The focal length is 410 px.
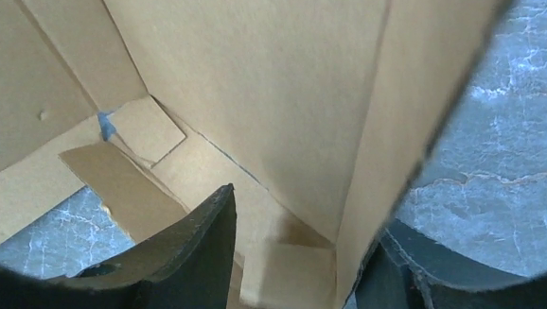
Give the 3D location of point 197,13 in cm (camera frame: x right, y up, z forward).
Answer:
(-2.2, 4.2, 12.1)

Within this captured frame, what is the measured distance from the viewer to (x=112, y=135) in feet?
0.72

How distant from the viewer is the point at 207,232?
0.10 m

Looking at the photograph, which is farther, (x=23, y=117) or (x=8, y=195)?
(x=8, y=195)

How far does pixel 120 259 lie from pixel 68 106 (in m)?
0.14

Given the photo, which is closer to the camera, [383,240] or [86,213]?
[383,240]

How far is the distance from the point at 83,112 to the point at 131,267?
0.507ft

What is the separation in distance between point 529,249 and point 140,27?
19.3 centimetres

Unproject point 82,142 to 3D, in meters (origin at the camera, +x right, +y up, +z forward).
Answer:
(-0.098, 0.006, 0.216)

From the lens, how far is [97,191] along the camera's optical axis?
0.20 metres

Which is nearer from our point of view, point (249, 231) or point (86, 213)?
point (249, 231)

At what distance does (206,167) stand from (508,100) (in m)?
0.16

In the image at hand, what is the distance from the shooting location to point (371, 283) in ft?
0.33

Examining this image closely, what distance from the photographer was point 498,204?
0.19 metres

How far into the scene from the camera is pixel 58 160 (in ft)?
0.70

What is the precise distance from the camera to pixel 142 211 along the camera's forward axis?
0.648 ft

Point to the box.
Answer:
(302, 61)

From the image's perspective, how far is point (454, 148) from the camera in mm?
198
